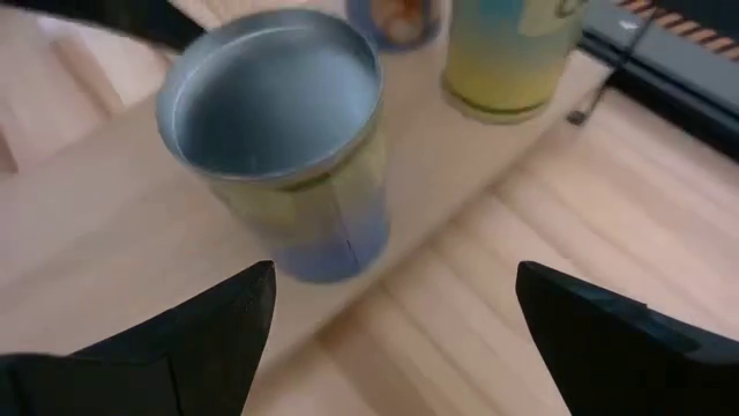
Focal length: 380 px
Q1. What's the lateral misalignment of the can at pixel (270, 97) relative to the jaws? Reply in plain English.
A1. The horizontal offset in the image from the tool tip to the can at pixel (270, 97) is 4.0 cm left.

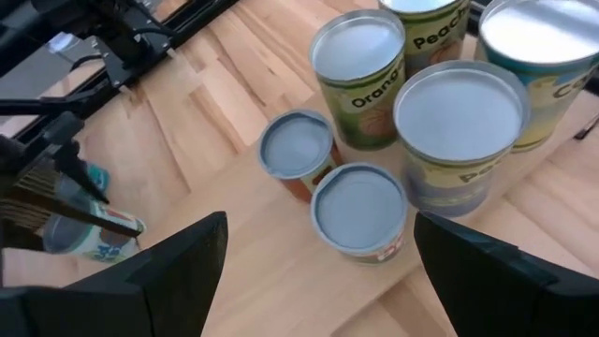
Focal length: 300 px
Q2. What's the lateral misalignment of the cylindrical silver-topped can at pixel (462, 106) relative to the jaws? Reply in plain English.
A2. The horizontal offset in the image from the tool tip to the cylindrical silver-topped can at pixel (462, 106) is 8.4 cm right.

